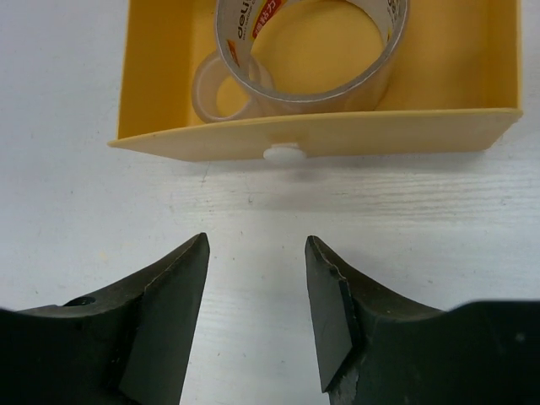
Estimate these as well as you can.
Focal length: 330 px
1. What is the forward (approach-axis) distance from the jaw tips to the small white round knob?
3.9 cm
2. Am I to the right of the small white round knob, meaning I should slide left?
No
